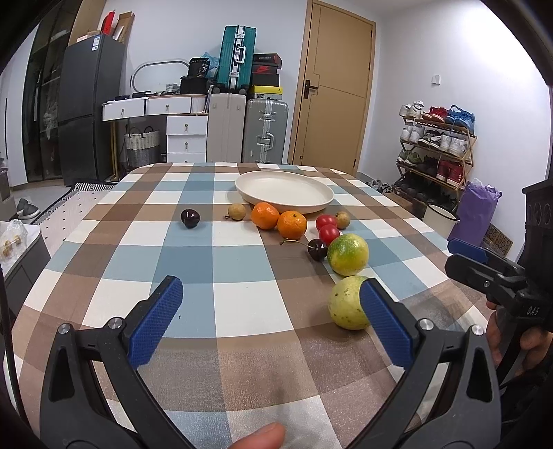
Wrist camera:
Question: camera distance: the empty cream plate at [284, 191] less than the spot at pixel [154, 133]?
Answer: yep

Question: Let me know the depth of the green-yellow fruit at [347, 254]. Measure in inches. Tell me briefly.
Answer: The green-yellow fruit at [347, 254] sits 9.8 in from the camera.

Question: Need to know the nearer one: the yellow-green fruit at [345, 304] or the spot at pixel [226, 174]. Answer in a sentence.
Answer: From the camera's viewpoint, the closer of the yellow-green fruit at [345, 304] and the spot at pixel [226, 174] is the yellow-green fruit at [345, 304].

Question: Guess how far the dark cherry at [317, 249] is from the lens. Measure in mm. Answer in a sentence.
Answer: The estimated depth of the dark cherry at [317, 249] from the camera is 292 mm.

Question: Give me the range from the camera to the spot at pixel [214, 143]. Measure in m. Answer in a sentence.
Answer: The z-distance from the camera to the spot at pixel [214, 143] is 1.913 m.

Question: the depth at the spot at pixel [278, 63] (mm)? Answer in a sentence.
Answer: Seen from the camera, the spot at pixel [278, 63] lies at a depth of 1776 mm.

